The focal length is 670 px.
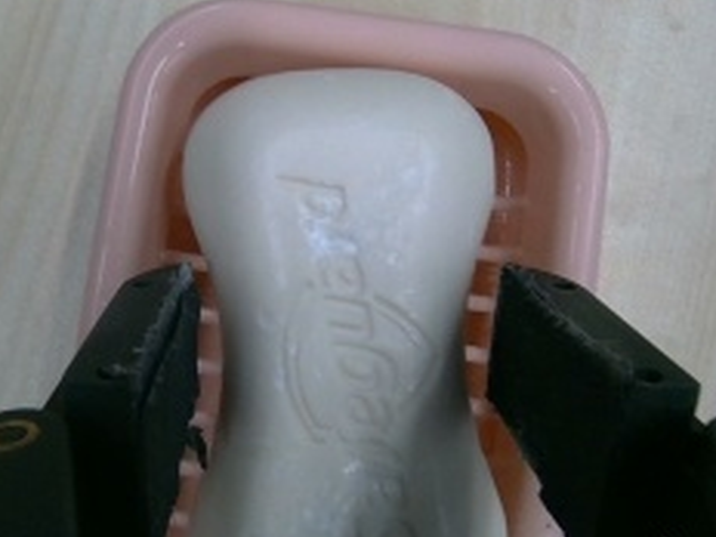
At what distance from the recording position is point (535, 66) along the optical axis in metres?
0.120

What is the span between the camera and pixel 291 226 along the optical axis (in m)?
0.083

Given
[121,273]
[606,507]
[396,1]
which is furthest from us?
[396,1]

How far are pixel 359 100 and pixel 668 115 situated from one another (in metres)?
0.095

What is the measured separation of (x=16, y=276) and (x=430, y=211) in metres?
0.099

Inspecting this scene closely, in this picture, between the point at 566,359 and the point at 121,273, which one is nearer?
the point at 566,359

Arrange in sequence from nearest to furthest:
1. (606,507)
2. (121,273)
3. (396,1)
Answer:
(606,507) → (121,273) → (396,1)

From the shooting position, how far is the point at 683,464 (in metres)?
0.072

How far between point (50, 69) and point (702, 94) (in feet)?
0.472

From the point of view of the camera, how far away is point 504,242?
0.385 ft

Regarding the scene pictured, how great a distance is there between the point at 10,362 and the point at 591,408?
0.118m

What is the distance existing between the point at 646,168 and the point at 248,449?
11.3cm

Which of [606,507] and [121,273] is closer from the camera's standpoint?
[606,507]

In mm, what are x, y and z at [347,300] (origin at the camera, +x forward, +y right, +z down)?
(83, -2, 4)

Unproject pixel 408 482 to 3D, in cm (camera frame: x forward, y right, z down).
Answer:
(8.3, 0.6, 2.6)

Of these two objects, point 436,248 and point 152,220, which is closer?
point 436,248

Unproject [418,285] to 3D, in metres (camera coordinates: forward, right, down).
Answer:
(0.085, 0.007, 0.002)

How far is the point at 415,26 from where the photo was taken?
120 millimetres

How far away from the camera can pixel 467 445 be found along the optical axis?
0.289 feet

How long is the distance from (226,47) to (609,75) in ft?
0.283

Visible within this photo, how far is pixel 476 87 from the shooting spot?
12.2 centimetres

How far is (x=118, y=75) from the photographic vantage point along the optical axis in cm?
14.4

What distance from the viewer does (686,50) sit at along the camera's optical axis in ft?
0.510
